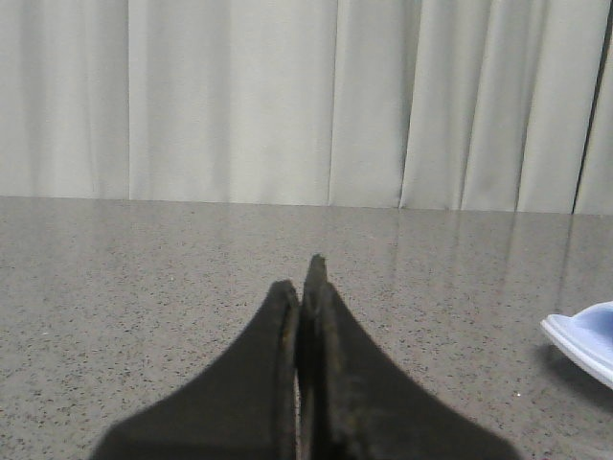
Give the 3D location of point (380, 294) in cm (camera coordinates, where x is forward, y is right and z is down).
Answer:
(43.7, 6.8, 8.0)

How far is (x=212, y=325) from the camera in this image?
369 millimetres

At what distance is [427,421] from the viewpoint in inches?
2.49

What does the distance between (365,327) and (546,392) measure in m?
0.131

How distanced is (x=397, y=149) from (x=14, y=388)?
23.69 inches

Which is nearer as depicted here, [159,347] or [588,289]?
[159,347]

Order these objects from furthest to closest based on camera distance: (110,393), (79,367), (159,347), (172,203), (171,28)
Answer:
1. (172,203)
2. (171,28)
3. (159,347)
4. (79,367)
5. (110,393)

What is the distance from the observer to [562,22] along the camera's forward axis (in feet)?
2.352

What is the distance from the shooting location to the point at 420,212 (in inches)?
29.76

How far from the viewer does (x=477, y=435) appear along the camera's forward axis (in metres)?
0.060

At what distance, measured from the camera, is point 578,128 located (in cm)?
75.4

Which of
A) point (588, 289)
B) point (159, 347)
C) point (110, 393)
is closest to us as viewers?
point (110, 393)

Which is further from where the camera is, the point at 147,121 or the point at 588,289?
the point at 147,121

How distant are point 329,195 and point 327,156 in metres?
0.065

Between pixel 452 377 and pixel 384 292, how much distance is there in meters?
0.135

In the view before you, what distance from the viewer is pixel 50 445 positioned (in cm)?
24.2

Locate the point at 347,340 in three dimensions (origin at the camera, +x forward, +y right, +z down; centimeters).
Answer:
(8.9, 0.8, 2.5)

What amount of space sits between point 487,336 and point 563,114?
0.527 m

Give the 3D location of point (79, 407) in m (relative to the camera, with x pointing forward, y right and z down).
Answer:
(0.271, -0.130, 0.114)

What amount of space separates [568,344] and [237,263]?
0.318 meters

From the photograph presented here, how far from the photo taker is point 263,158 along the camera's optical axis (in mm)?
752

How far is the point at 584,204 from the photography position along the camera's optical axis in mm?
787

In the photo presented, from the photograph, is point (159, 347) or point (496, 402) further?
point (159, 347)
